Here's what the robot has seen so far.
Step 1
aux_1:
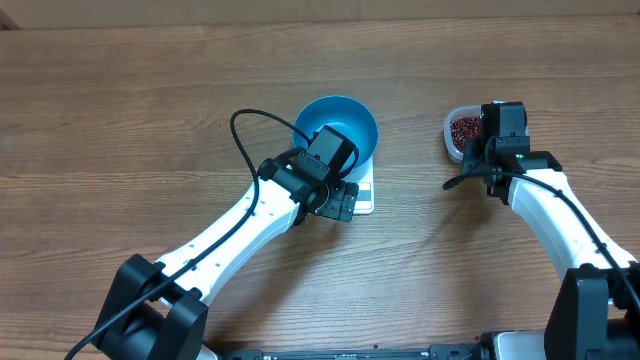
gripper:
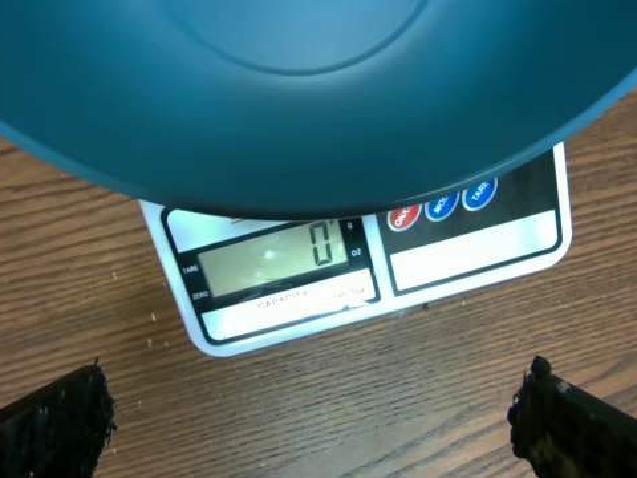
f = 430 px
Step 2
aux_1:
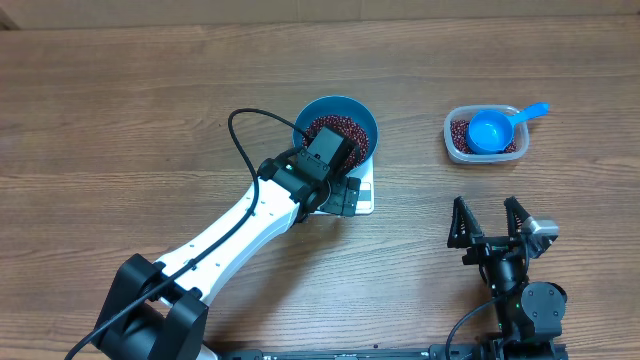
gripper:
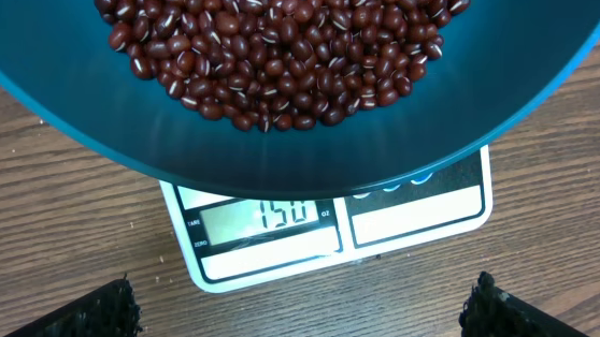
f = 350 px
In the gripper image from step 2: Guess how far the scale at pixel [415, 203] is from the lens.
I'd estimate 167 millimeters.

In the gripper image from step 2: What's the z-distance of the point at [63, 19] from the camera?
102 millimeters.

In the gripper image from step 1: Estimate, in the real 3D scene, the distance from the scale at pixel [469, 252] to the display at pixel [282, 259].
71 millimeters

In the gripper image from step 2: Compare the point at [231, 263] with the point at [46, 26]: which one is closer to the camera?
The point at [46, 26], I think.

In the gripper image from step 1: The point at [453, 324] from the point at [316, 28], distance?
Estimated: 128 millimeters.

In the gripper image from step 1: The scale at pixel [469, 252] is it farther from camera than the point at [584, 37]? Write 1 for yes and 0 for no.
1

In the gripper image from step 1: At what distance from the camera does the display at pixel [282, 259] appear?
Roughly 158 millimeters from the viewpoint.

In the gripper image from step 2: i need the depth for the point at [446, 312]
Its depth is about 190 millimeters.

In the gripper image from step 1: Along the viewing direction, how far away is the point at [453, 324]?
Its depth is about 183 millimeters.

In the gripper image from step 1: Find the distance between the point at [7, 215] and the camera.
Close to 169 millimeters.

